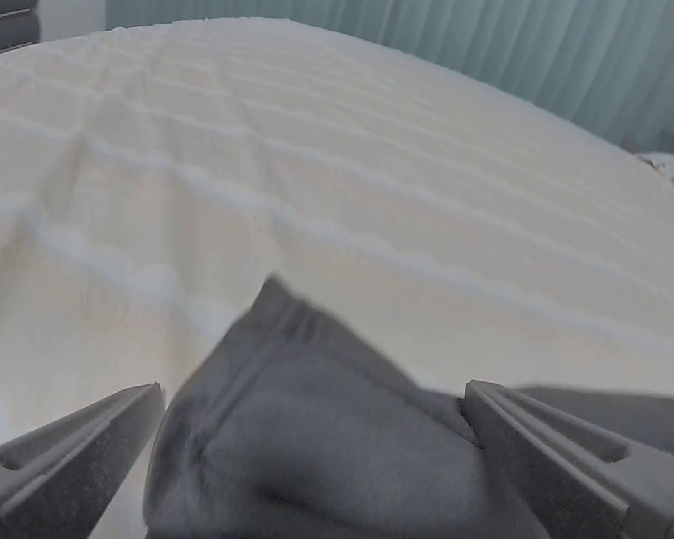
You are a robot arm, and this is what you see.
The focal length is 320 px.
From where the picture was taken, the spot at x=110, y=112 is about 7.9in away.
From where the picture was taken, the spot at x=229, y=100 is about 10.6in away.
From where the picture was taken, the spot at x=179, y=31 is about 18.6in away.
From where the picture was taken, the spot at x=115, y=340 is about 4.0in away.
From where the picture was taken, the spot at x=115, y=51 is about 12.2in away.
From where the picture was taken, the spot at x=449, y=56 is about 46.2in away.
